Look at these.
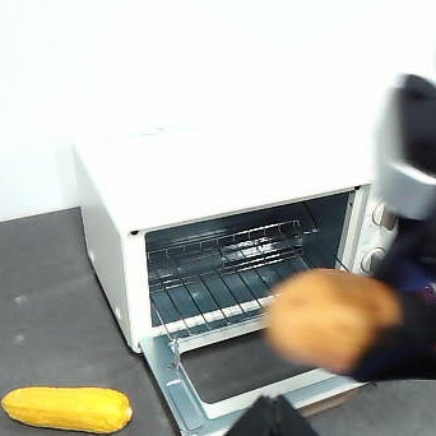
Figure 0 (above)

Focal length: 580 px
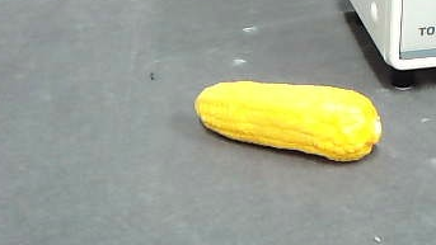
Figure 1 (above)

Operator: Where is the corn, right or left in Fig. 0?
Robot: left
